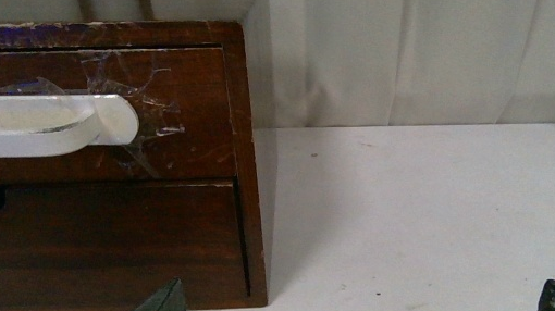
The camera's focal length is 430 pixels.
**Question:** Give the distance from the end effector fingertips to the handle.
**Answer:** 0.192 m

